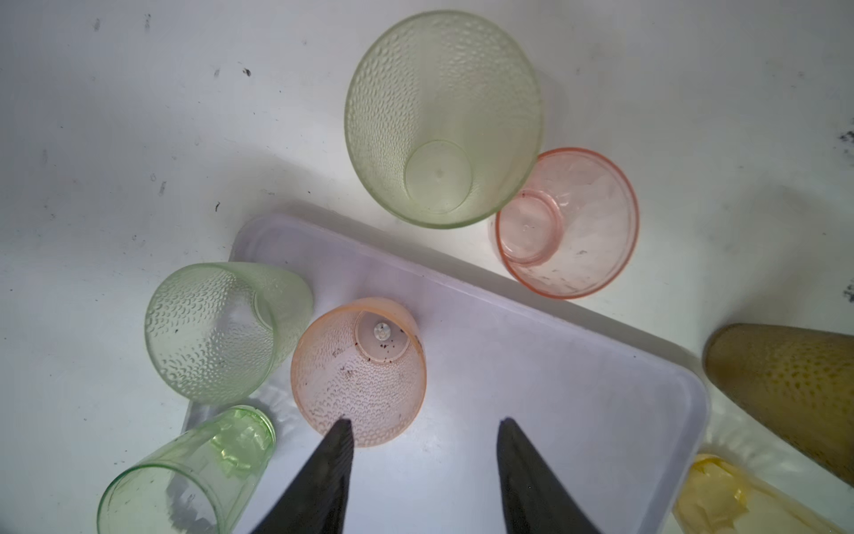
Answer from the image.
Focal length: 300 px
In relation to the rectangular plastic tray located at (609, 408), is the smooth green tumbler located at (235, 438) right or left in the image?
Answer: left
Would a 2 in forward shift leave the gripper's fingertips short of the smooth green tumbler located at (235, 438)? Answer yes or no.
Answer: yes
